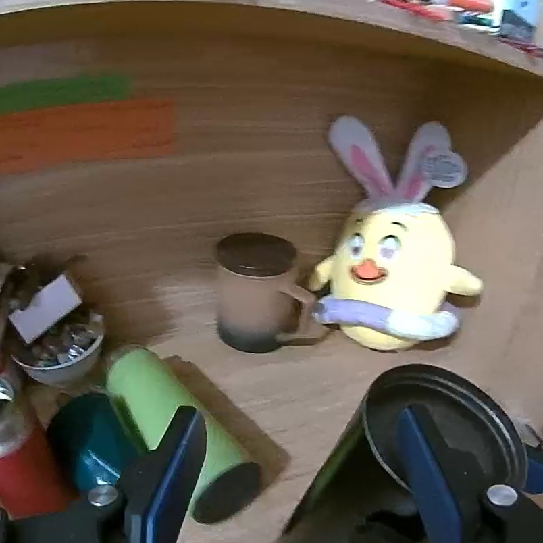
(1) How far apart are the brown mug at (256, 265) and the green cup at (144, 390) in real space, point to point? Reply in plain English.
Solution: Somewhere around 17.2 centimetres.
(2) Please check if the brown mug at (256, 265)'s width goes beyond 5 centimetres. Reply YES or NO.
Solution: YES
(3) Camera-to-brown mug at (256, 265) range? Reply in plain English.
Solution: 42.6 centimetres from the camera.
(4) Ranking the yellow chick plush at (392, 273) and the green cup at (144, 390) by distance from the camera, which comes out farther? Reply in plain English.
Solution: Farther: the yellow chick plush
